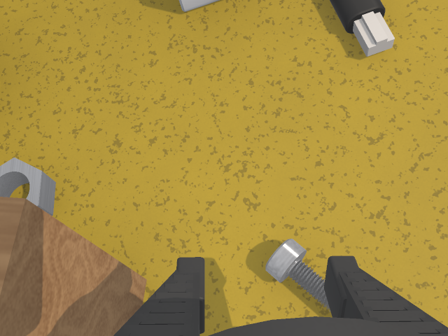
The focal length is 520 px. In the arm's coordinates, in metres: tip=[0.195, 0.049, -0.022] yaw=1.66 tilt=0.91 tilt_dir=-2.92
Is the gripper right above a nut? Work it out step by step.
Nut: pixel (19, 177)
Where the gripper would land if it went straight down: (276, 305)
Gap right in the image ~ -0.104 m
Gap up in the image ~ 0.057 m
Image right, in the arm's axes = (cos(yaw), sin(yaw)) = (cos(1.66), sin(1.66)) = (-0.089, 0.996)
Image up, in the arm's axes = (-sin(yaw), cos(yaw)) = (-0.996, -0.089)
Move = gap right * image right + gap up * image up = -0.104 * (-0.089, 0.996) + 0.057 * (-0.996, -0.089) = (-0.048, -0.109) m
Goal = tip + move = (0.195, 0.049) + (-0.048, -0.109) = (0.147, -0.060) m
Distance to move = sqrt((-0.048)**2 + (-0.109)**2) = 0.119 m
Lined up (within 0.02 m)? 0.119 >= 0.02, so no
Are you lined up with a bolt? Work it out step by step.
Bolt: pixel (297, 270)
Where the gripper would land if it went straight down: (276, 305)
Gap right in the image ~ 0.008 m
Gap up in the image ~ 0.011 m
Image right, in the arm's axes = (cos(yaw), sin(yaw)) = (cos(1.66), sin(1.66)) = (-0.089, 0.996)
Image up, in the arm's axes = (-sin(yaw), cos(yaw)) = (-0.996, -0.089)
Move = gap right * image right + gap up * image up = 0.008 * (-0.089, 0.996) + 0.011 * (-0.996, -0.089) = (-0.012, 0.007) m
Goal = tip + move = (0.195, 0.049) + (-0.012, 0.007) = (0.183, 0.056) m
Distance to move = sqrt((-0.012)**2 + 0.007**2) = 0.014 m
Lined up (within 0.02 m)? 0.014 < 0.02, so yes
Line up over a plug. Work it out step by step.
Plug: pixel (365, 24)
Where the gripper would land if it went straight down: (276, 305)
Gap right in the image ~ 0.044 m
Gap up in the image ~ 0.113 m
Image right, in the arm's axes = (cos(yaw), sin(yaw)) = (cos(1.66), sin(1.66)) = (-0.089, 0.996)
Image up, in the arm's axes = (-sin(yaw), cos(yaw)) = (-0.996, -0.089)
Move = gap right * image right + gap up * image up = 0.044 * (-0.089, 0.996) + 0.113 * (-0.996, -0.089) = (-0.116, 0.034) m
Goal = tip + move = (0.195, 0.049) + (-0.116, 0.034) = (0.079, 0.083) m
Distance to move = sqrt((-0.116)**2 + 0.034**2) = 0.121 m
Lined up before the move (within 0.02 m)? 0.121 >= 0.02, so no
